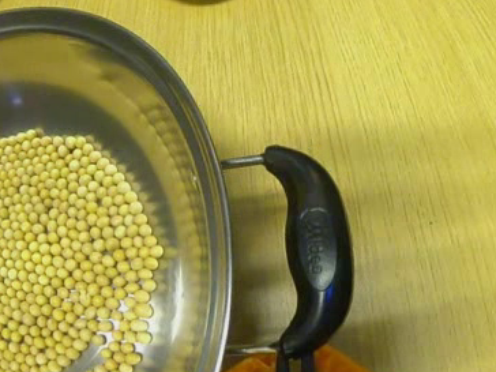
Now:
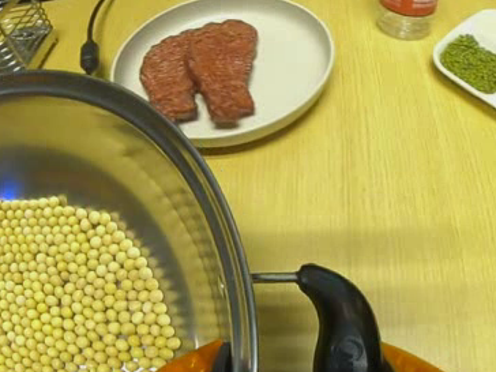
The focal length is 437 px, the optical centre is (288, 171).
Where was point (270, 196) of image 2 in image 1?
out of view
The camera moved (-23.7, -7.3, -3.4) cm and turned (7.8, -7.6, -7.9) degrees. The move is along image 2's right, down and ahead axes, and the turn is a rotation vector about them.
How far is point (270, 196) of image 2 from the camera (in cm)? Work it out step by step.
In image 1: out of view, so can't triangulate
Depth ≈ 33.7 cm
